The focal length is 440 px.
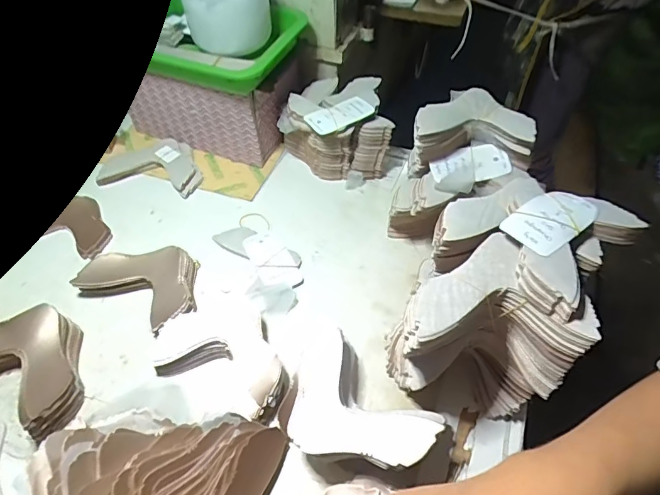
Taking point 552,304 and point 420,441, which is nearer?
point 552,304

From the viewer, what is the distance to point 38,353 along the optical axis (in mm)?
489

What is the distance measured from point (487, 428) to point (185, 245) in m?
0.47

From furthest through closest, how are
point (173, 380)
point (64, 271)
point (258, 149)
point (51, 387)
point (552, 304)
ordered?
point (258, 149), point (64, 271), point (173, 380), point (51, 387), point (552, 304)

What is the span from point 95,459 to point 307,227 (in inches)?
15.14

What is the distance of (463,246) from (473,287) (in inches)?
2.02

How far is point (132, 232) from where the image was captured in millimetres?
672

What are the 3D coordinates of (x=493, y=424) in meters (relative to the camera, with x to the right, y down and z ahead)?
(0.179, 0.194, 0.486)

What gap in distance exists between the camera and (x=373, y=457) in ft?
1.32

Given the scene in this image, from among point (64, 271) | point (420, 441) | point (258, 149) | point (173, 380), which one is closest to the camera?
point (420, 441)

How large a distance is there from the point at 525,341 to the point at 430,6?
61.5 cm

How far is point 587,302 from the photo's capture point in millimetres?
372

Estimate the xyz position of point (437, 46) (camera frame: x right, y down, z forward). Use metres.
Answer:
(0.204, -0.380, 0.838)

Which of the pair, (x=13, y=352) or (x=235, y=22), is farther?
(x=235, y=22)

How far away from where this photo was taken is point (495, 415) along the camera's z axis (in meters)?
0.48

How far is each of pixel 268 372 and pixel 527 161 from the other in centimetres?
39.9

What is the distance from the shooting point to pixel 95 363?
53.4 centimetres

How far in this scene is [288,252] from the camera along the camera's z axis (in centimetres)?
62.3

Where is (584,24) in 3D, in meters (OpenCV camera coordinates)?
(0.502, -0.439, 0.873)

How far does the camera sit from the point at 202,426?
0.43 meters

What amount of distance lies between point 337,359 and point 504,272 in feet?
0.61

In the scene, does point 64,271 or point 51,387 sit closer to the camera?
point 51,387

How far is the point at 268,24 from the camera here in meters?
0.66
